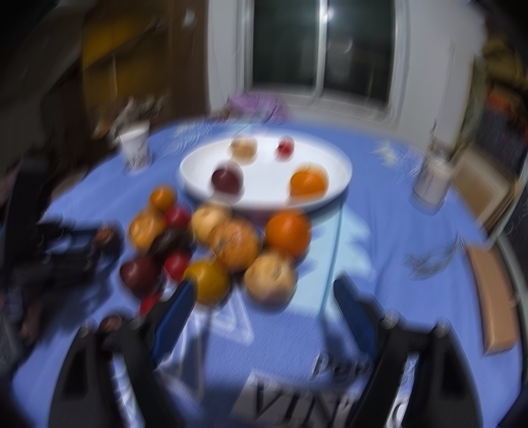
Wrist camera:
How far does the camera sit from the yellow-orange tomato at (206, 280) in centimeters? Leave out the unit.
14.3
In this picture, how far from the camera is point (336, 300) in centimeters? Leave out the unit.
10.6
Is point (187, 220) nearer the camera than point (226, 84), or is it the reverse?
point (187, 220)
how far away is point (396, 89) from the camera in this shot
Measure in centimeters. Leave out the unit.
95.7
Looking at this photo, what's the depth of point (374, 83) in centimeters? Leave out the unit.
101.9
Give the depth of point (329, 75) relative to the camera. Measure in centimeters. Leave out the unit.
108.9
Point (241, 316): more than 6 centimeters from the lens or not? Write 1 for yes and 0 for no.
1
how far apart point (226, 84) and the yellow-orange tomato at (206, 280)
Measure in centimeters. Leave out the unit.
153.1
